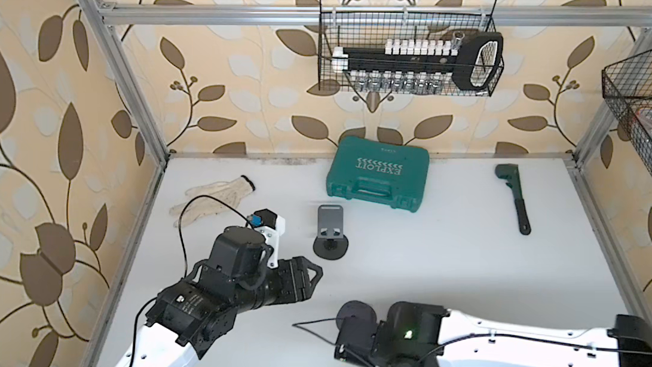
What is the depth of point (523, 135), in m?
1.208
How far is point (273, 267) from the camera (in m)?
0.669
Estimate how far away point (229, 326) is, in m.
0.550
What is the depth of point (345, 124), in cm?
118.4
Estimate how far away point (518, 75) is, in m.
1.057
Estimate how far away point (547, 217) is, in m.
1.100
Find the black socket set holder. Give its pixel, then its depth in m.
(412, 65), 0.850 m
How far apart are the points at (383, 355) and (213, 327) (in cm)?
21.4
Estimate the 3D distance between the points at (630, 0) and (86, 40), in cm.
114.8
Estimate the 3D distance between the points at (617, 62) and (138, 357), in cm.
94.2
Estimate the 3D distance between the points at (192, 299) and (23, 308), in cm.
43.6
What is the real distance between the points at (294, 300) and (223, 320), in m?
0.137
